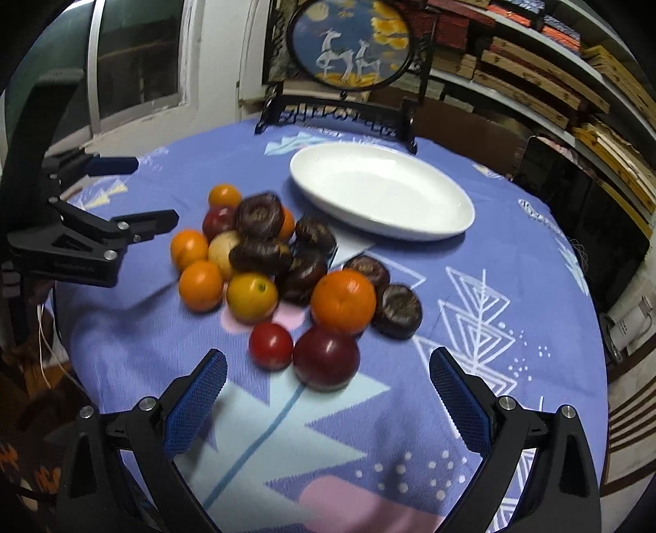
Jaw opening for the dark red round fruit near 326,356? I need it in meters. Just the number.
0.038

What is the distance between the camera and the glossy red tomato-like fruit near 269,341? I need it in meters. Just the number.
0.140

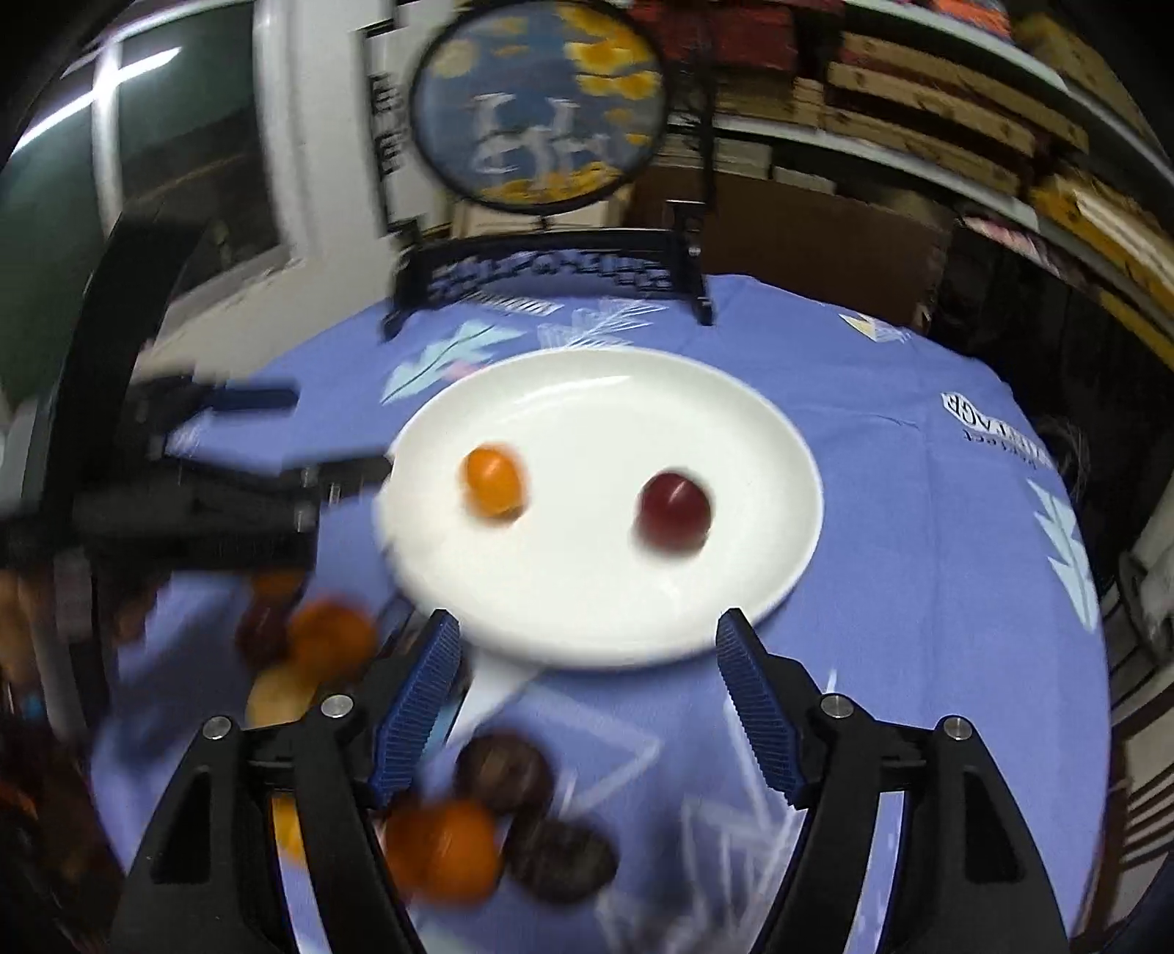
What is the distance between the camera and the dark red round fruit near 674,514? I need it in meters. Just the number.
0.218

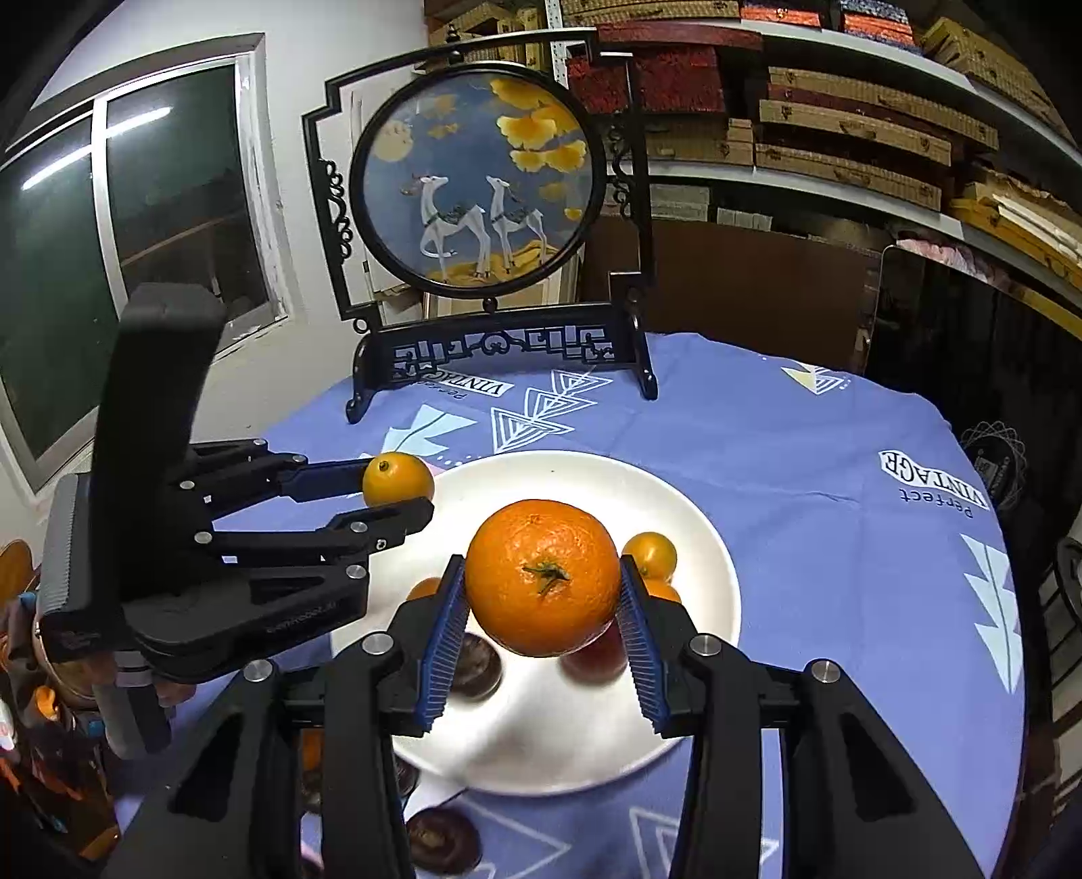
What is the distance between the camera and the black carved stand near 595,334? I need it in meters. Just the number.
0.511

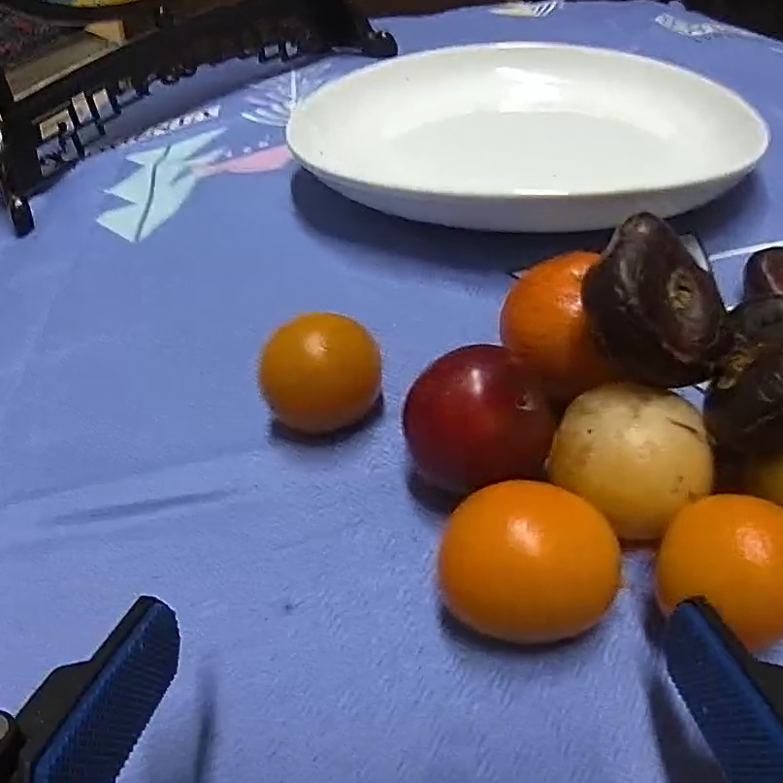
What is the distance between the camera and the small orange fruit near 527,554? I need it in meters. Just the number.
0.115

